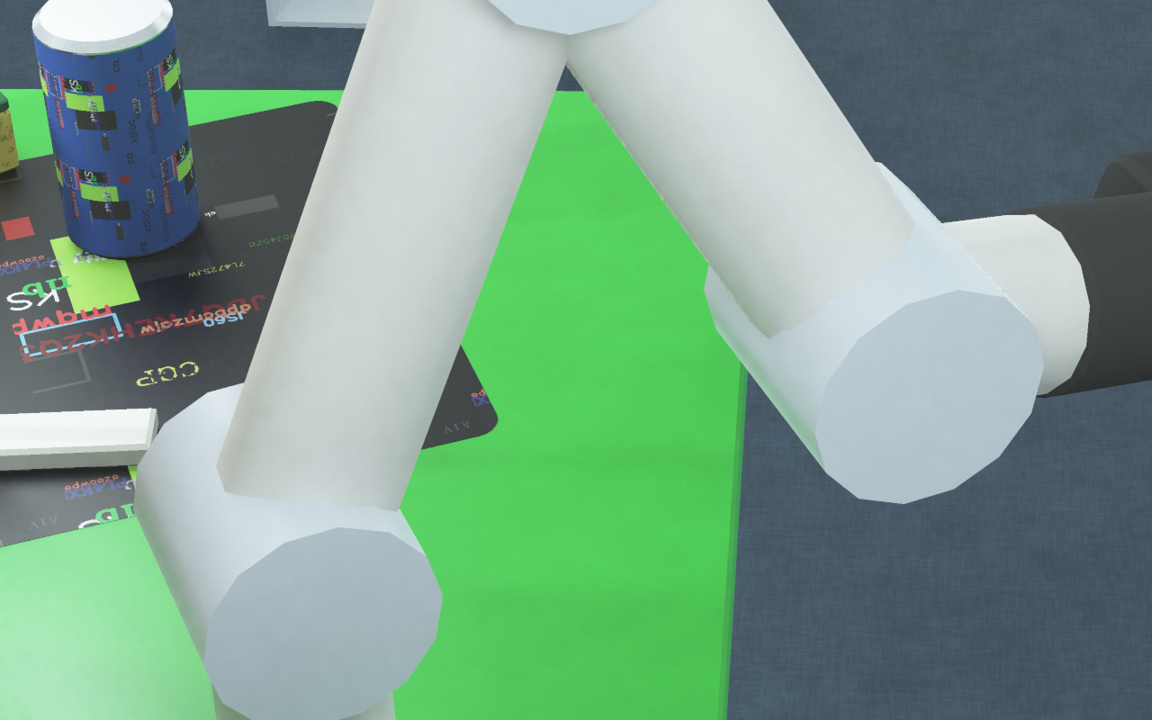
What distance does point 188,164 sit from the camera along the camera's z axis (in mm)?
1485

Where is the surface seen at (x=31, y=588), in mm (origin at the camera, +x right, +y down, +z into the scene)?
(-229, 96, 1293)

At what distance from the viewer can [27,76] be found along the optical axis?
3.361 meters

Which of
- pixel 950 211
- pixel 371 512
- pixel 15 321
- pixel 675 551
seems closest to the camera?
pixel 371 512

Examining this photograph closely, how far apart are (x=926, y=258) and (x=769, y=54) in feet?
0.294

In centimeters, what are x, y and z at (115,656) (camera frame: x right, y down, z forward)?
(-18.8, 12.1, 125.5)

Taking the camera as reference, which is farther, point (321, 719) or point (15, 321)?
point (15, 321)

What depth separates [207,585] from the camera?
100.6 cm

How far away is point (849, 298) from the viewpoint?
991 mm

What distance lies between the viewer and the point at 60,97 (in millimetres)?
1441

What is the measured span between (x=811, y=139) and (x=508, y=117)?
0.321 feet

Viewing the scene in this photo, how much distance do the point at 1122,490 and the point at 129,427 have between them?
1.496 m

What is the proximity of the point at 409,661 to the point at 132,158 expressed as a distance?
484 mm

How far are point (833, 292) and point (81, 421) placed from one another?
483 millimetres

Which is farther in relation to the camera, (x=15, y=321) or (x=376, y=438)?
(x=15, y=321)

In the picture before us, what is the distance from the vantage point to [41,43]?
1431 mm

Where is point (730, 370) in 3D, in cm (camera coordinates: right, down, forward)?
(7.0, 0.5, 139.7)

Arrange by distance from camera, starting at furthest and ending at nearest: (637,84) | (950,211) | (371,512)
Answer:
(950,211) → (371,512) → (637,84)

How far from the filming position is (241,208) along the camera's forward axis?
1.525m

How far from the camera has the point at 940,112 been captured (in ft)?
10.550

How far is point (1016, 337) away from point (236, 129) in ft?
2.213

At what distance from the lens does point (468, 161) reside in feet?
3.133
